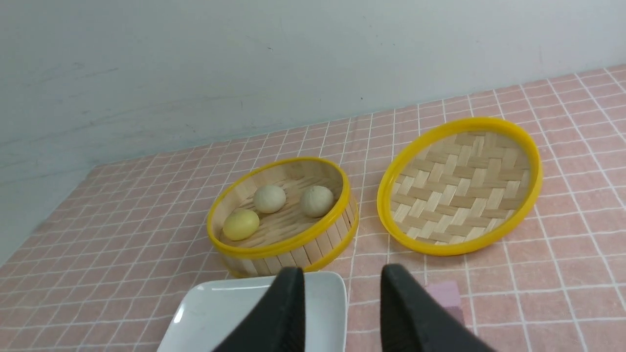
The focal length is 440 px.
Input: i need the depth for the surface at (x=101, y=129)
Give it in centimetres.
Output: 110.8 cm.
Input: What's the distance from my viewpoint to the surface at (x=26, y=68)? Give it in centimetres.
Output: 102.2 cm.
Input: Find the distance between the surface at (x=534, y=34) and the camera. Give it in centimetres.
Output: 78.5 cm.
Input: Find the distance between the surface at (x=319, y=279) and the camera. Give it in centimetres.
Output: 57.1 cm.
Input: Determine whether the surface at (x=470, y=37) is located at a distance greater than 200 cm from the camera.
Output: No.
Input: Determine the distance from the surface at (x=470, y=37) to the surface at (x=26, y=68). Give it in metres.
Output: 0.973 m.
